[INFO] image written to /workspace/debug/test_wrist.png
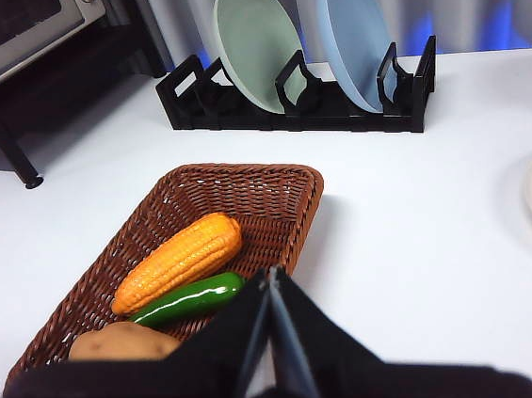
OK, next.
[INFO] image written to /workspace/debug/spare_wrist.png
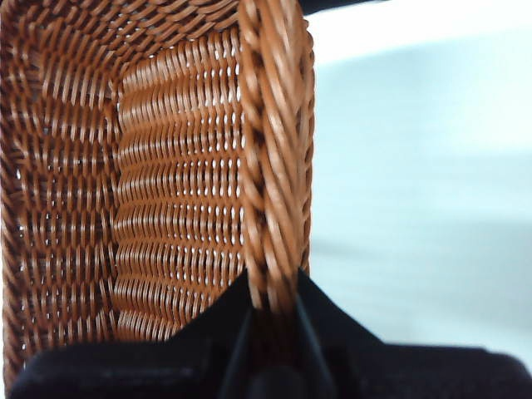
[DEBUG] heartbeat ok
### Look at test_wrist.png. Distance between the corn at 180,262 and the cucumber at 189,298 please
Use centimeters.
3.7

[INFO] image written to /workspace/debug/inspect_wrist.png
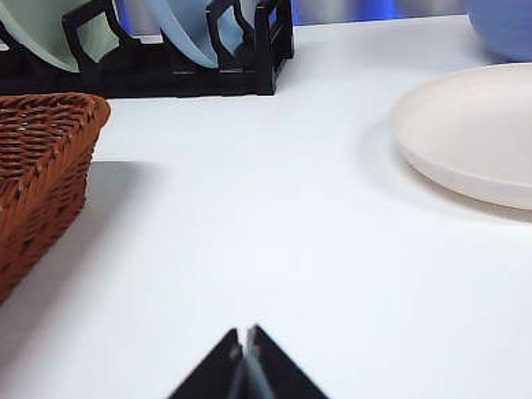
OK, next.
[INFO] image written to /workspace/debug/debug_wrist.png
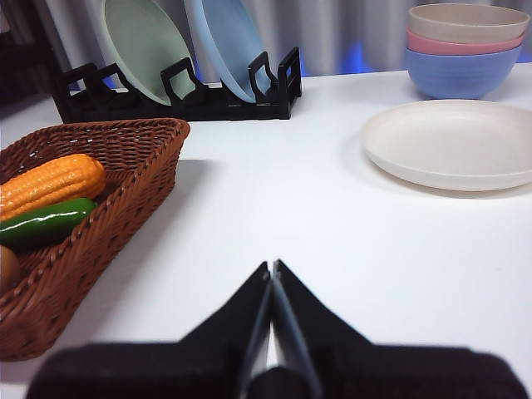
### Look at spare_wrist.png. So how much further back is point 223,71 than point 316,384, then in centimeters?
11.8

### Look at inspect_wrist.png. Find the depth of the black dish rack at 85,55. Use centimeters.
60.8

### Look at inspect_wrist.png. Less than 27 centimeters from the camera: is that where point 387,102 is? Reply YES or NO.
NO

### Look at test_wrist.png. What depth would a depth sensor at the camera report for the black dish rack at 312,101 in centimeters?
65.0

